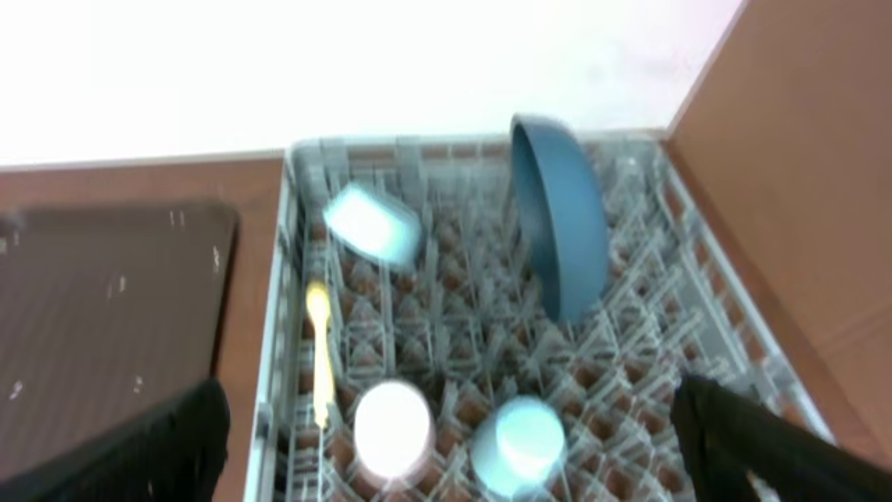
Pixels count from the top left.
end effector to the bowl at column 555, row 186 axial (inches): 10.0
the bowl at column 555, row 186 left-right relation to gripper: right
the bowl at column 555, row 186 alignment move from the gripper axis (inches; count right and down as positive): [3.3, 1.0]
